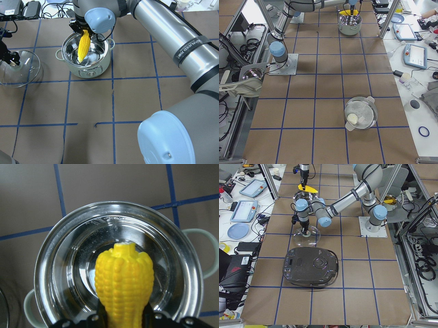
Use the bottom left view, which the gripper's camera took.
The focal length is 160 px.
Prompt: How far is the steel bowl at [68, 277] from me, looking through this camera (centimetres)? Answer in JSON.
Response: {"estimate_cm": 30.4}

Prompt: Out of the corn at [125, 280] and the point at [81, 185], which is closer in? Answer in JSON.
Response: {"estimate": "corn at [125, 280]"}

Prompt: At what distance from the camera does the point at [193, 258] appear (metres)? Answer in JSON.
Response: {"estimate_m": 0.208}

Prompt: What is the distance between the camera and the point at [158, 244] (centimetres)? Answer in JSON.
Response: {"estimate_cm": 26.0}

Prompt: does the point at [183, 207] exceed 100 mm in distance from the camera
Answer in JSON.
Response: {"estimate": true}

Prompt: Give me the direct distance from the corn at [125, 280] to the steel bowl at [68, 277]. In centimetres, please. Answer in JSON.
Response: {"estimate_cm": 21.2}

